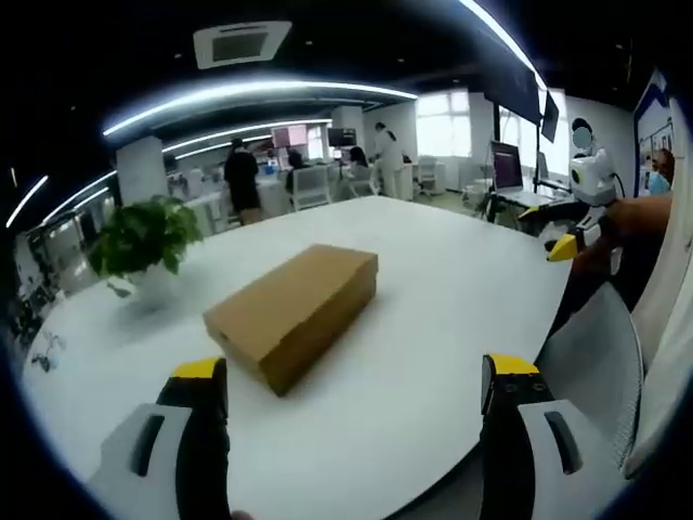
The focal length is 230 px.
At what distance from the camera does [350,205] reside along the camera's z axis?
1216 millimetres

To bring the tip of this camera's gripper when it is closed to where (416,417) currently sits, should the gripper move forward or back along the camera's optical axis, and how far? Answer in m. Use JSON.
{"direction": "forward", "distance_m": 0.102}

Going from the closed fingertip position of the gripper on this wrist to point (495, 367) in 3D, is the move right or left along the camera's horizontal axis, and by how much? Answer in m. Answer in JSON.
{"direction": "right", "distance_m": 0.066}

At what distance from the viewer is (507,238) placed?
0.679 meters

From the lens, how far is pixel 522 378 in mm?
68

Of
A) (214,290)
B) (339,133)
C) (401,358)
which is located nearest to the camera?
(401,358)

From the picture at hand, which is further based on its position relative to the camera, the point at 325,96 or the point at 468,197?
the point at 325,96

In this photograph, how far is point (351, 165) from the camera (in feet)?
10.880

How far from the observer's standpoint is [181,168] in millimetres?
4196

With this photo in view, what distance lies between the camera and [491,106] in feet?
11.344

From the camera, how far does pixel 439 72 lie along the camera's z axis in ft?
9.988

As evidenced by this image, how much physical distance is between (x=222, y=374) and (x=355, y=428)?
210 mm

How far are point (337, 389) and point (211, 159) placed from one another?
20.368 feet

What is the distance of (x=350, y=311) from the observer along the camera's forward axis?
39.1 cm

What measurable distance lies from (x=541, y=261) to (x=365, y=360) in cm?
59.6

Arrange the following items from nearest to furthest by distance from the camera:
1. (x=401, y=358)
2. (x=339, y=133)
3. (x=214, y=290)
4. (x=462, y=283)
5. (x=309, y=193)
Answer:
(x=401, y=358)
(x=462, y=283)
(x=214, y=290)
(x=309, y=193)
(x=339, y=133)

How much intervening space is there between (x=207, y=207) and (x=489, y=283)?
3.363 meters

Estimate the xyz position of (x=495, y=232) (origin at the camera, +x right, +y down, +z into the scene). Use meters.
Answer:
(0.524, -0.097, 0.737)

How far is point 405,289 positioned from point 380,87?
538.8 cm

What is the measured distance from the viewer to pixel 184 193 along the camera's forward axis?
406.0 cm

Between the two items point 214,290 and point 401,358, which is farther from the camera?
point 214,290

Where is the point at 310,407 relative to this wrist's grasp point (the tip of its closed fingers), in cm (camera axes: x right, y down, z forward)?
(-5.6, 14.5, 12.6)

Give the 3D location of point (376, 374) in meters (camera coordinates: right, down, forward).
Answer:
(0.030, 0.165, 0.296)

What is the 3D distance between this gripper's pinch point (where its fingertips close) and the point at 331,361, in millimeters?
230

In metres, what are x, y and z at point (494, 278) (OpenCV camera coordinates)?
(0.335, 0.050, 0.477)

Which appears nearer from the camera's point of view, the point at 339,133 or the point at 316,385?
the point at 316,385

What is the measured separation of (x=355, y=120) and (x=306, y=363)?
7.025 m
